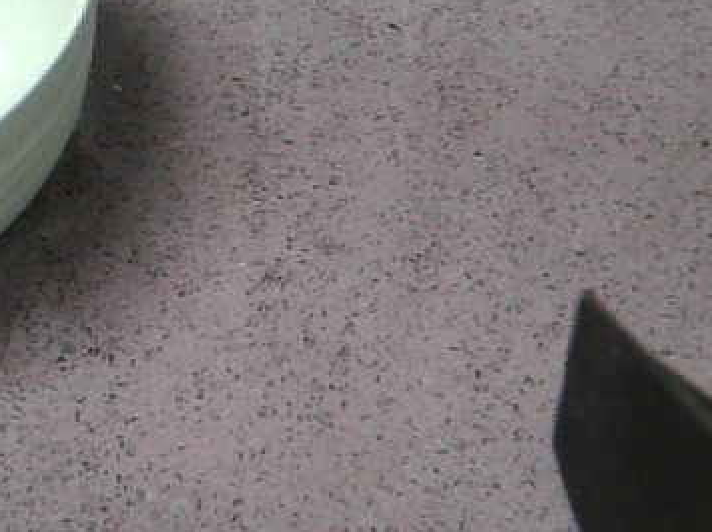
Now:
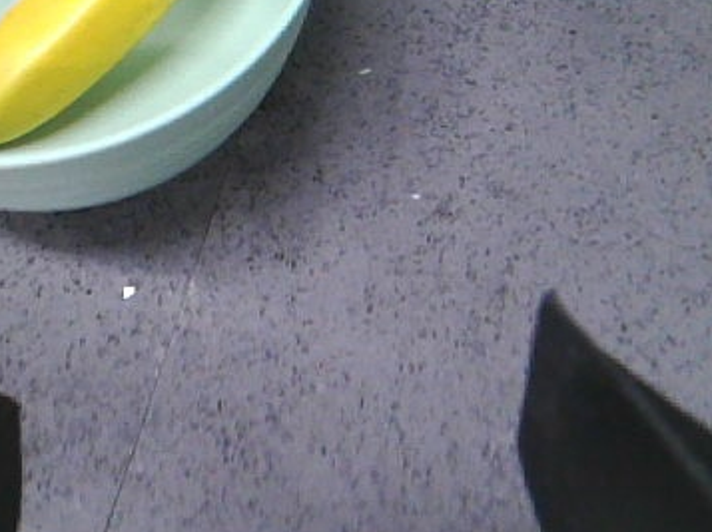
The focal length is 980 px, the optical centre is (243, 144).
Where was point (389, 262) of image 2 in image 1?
[219, 338]
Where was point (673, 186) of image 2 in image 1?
[506, 219]
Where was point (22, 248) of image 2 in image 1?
out of view
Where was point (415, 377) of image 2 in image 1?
[258, 464]
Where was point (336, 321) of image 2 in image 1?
[163, 414]
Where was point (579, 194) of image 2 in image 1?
[413, 240]
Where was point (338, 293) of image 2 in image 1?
[163, 382]
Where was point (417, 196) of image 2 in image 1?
[243, 264]
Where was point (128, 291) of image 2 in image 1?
out of view
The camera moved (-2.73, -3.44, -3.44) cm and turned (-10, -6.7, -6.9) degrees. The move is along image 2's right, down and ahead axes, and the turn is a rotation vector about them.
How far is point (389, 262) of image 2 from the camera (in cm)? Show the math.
Match in image 1: (219, 338)
Lens distortion: small
With the camera's turn undone = (219, 338) rotated by (10, 6.7, 6.9) degrees = (321, 168)
Shift in y = 168 - 262 = -94 px
Pixels from centre = 168 - 144 = 24 px
Depth = (focal length * move down - pixels from centre * move ahead) / shift = (980 * (-3.44) - 24 * (-3.44)) / (-94) = (-3371.2 - (-82.56)) / (-94) = -3288.64 / (-94) = 35.0 cm
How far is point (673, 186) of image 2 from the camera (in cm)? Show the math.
Match in image 1: (506, 219)
Lens distortion: small
With the camera's turn undone = (506, 219) rotated by (10, 6.7, 6.9) degrees = (632, 87)
Shift in y = 87 - 186 = -99 px
Pixels from centre = 87 - 144 = -57 px
Depth = (focal length * move down - pixels from centre * move ahead) / shift = (980 * (-3.44) - (-57) * (-3.44)) / (-99) = (-3371.2 - 196.08) / (-99) = -3567.28 / (-99) = 36.0 cm
